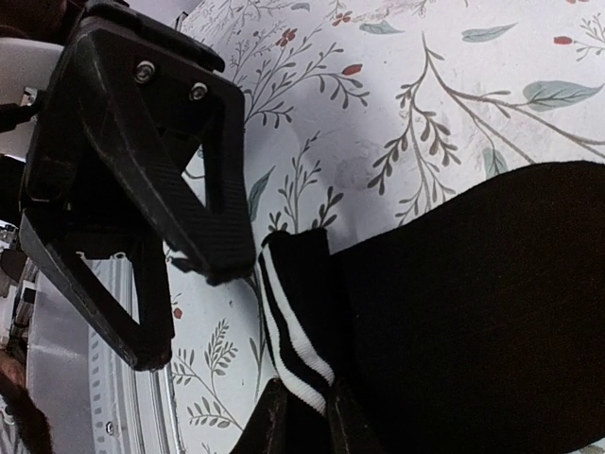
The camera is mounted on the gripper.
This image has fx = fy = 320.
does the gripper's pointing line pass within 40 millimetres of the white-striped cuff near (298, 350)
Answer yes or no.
yes

